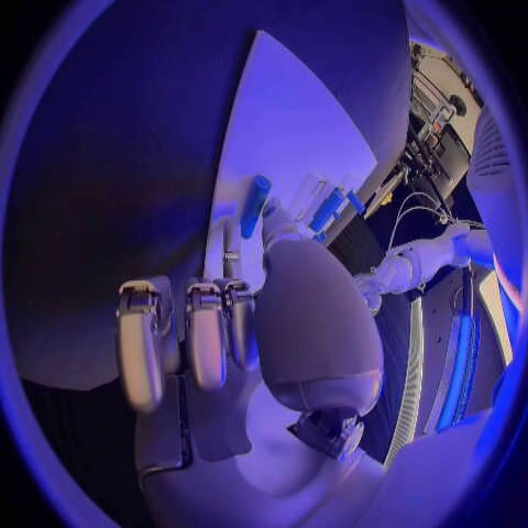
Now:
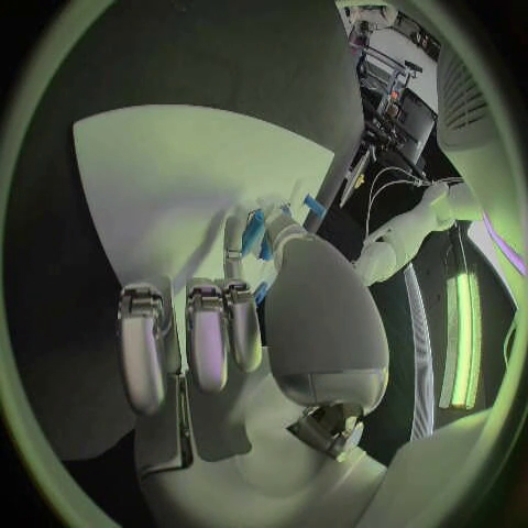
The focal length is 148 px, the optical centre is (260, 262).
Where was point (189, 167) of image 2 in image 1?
[300, 117]
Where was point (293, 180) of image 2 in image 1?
[346, 169]
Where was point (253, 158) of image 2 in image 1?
[332, 136]
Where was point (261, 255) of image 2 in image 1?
[311, 222]
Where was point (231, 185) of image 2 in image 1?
[314, 148]
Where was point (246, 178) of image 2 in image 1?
[323, 149]
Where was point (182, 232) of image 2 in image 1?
[273, 166]
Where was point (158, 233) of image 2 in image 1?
[260, 156]
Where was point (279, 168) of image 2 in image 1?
[342, 154]
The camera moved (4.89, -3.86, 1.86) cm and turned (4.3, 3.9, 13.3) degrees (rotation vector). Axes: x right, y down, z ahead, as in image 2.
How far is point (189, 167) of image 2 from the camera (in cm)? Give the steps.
Match in image 1: (300, 117)
Lens distortion: too large to triangulate
Depth ≈ 8.1 cm
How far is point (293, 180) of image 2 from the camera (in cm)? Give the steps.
Match in image 1: (346, 169)
Lens distortion: too large to triangulate
Depth ≈ 20.2 cm
